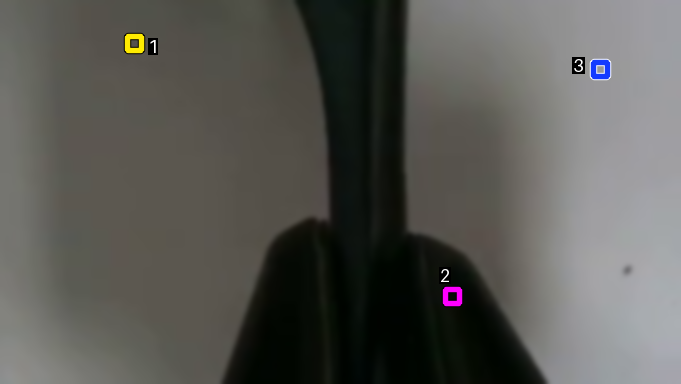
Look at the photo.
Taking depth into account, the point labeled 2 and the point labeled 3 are 89mm apart.
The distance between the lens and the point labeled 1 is 172mm.
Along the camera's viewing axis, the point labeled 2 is 105mm out.
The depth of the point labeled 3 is 174mm.
